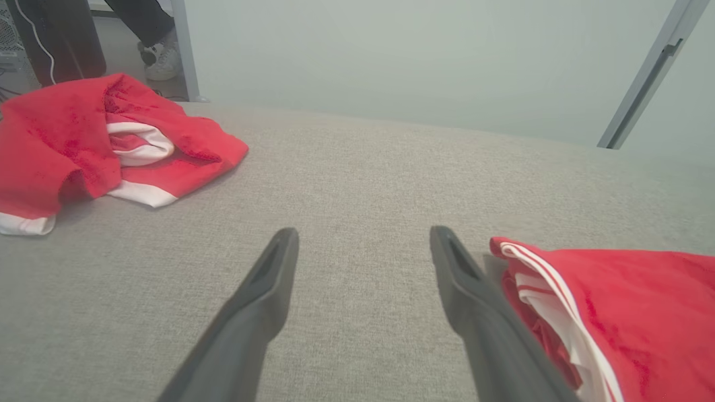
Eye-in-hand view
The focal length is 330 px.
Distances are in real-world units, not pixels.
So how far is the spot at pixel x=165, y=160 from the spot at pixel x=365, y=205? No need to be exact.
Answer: 19 cm.
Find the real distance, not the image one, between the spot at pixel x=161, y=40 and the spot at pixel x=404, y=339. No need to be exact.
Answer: 193 cm.
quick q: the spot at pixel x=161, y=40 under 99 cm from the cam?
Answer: No.
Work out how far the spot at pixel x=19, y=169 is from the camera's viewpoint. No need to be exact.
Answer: 23 cm.
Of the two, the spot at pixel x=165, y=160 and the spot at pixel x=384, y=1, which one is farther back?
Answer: The spot at pixel x=384, y=1.
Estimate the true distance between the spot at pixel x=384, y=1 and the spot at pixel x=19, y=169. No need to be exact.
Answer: 63 cm.
